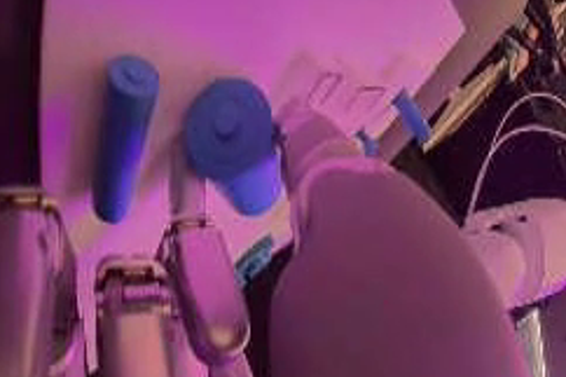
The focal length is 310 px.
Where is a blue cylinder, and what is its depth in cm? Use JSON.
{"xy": [125, 129], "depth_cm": 8.7}
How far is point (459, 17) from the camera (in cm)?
25.0
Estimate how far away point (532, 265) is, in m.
0.309
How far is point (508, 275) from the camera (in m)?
0.312
